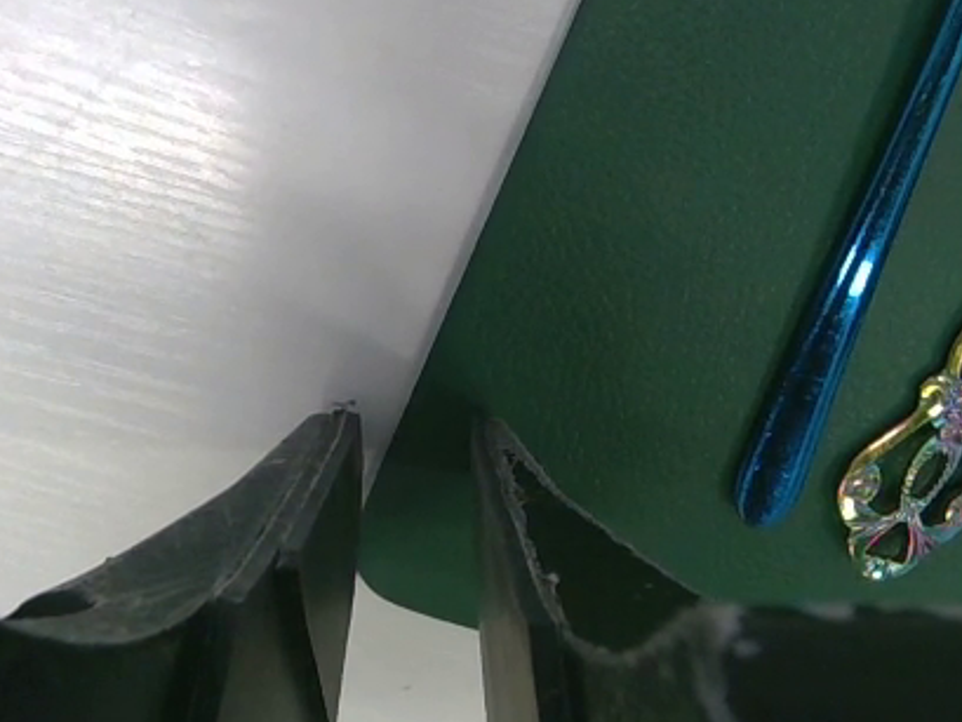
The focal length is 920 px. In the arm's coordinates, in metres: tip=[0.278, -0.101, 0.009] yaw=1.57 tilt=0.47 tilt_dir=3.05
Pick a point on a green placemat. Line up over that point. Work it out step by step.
Green placemat: at (758, 15)
Spot straight below the gripper: (414, 420)
Gap right in the image ≈ 0.047 m
Gap up in the image ≈ 0.064 m
Image right, in the arm's axes = (cos(yaw), sin(yaw)) = (cos(1.57), sin(1.57)) = (0.001, 1.000)
Image up, in the arm's axes = (-sin(yaw), cos(yaw)) = (-1.000, 0.001)
Move = gap right * image right + gap up * image up = 0.047 * (0.001, 1.000) + 0.064 * (-1.000, 0.001) = (-0.064, 0.047) m
Target = tip + move = (0.278, -0.101) + (-0.064, 0.047) = (0.214, -0.054) m
Length of the move = sqrt((-0.064)^2 + 0.047^2) = 0.079 m
Lined up already (within 0.02 m)? 0.079 >= 0.02, so no
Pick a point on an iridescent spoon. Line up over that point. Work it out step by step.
Iridescent spoon: at (916, 518)
Spot straight below the gripper: (414, 420)
Gap right in the image ≈ 0.088 m
Gap up in the image ≈ -0.020 m
Image right, in the arm's axes = (cos(yaw), sin(yaw)) = (cos(1.57), sin(1.57)) = (0.001, 1.000)
Image up, in the arm's axes = (-sin(yaw), cos(yaw)) = (-1.000, 0.001)
Move = gap right * image right + gap up * image up = 0.088 * (0.001, 1.000) + (-0.020) * (-1.000, 0.001) = (0.020, 0.088) m
Target = tip + move = (0.278, -0.101) + (0.020, 0.088) = (0.298, -0.013) m
Length of the move = sqrt(0.020^2 + 0.088^2) = 0.090 m
Lined up already (within 0.02 m)? 0.090 >= 0.02, so no
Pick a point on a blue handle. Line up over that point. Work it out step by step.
Blue handle: at (770, 483)
Spot straight below the gripper: (414, 420)
Gap right in the image ≈ 0.060 m
Gap up in the image ≈ -0.012 m
Image right, in the arm's axes = (cos(yaw), sin(yaw)) = (cos(1.57), sin(1.57)) = (0.001, 1.000)
Image up, in the arm's axes = (-sin(yaw), cos(yaw)) = (-1.000, 0.001)
Move = gap right * image right + gap up * image up = 0.060 * (0.001, 1.000) + (-0.012) * (-1.000, 0.001) = (0.012, 0.060) m
Target = tip + move = (0.278, -0.101) + (0.012, 0.060) = (0.290, -0.041) m
Length of the move = sqrt(0.012^2 + 0.060^2) = 0.061 m
Lined up already (within 0.02 m)? 0.061 >= 0.02, so no
